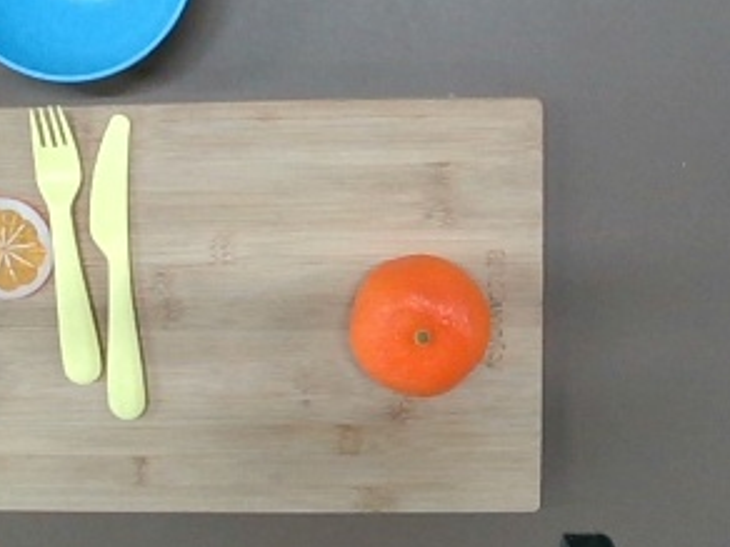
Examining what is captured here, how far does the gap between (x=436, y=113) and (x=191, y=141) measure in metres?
0.14

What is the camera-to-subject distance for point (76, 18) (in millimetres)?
514

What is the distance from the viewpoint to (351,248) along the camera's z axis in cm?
54.5

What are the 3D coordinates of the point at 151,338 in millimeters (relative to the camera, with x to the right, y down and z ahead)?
(-123, 36, 557)

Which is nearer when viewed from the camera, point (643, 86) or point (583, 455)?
point (643, 86)

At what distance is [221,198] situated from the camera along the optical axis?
54.0 cm

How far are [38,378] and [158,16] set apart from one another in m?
0.22

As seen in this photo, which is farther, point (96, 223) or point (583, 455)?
point (583, 455)

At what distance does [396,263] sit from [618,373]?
0.495ft

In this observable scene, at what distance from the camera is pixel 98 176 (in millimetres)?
533

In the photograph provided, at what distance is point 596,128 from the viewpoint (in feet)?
1.78

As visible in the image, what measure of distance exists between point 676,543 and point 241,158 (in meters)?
0.34

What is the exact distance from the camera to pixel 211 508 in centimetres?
57.7

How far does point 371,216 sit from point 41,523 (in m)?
0.27

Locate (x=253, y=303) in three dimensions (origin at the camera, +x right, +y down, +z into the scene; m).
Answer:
(-0.063, 0.016, 0.552)

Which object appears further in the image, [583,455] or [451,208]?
[583,455]

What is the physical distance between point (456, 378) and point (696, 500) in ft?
0.60

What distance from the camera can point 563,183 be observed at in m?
0.55

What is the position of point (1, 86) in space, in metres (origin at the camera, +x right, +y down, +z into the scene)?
(-0.207, -0.107, 0.538)

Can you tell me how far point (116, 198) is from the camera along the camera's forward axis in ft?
1.76

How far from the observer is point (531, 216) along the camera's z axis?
54.0cm
